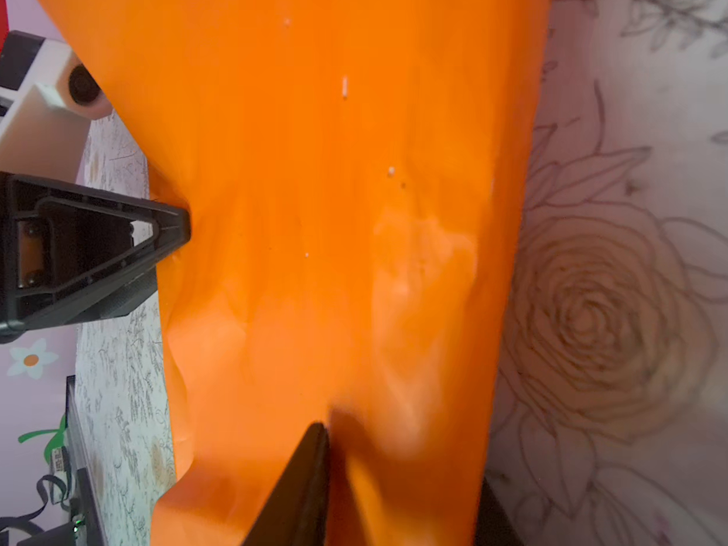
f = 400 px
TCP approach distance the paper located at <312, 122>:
2.9 cm
